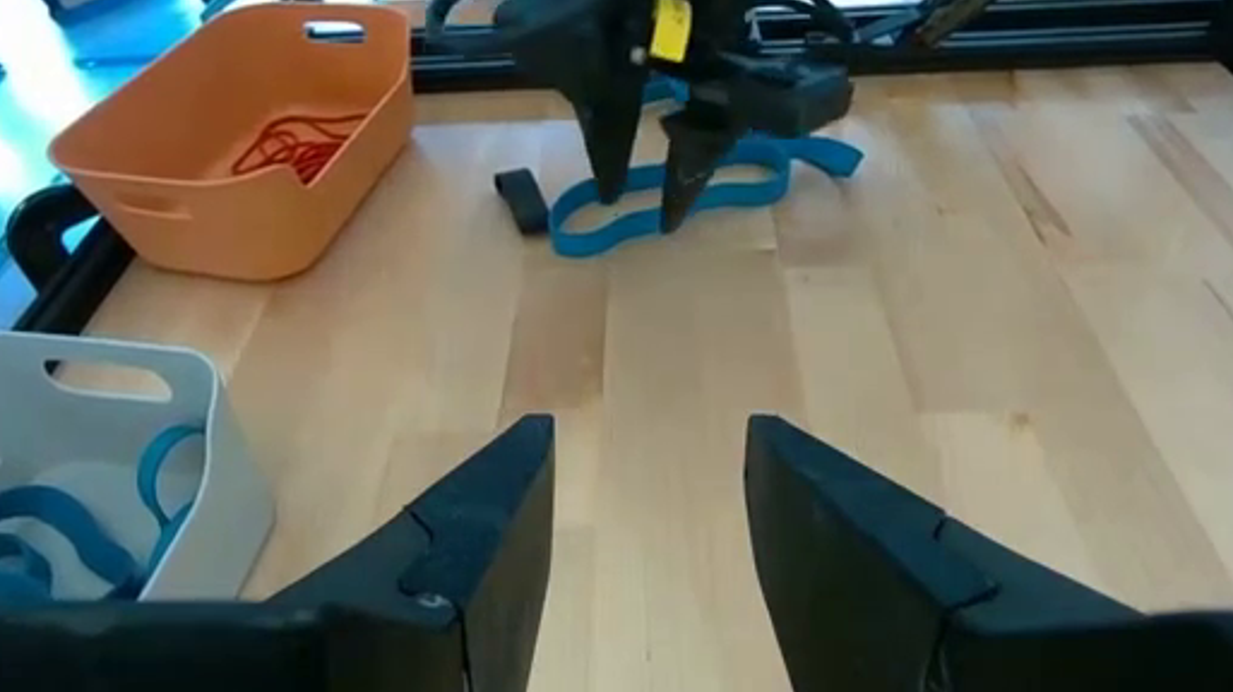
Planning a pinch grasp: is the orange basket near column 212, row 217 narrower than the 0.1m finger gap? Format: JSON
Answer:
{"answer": false}
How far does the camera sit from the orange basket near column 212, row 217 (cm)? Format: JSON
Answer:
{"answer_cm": 39.3}
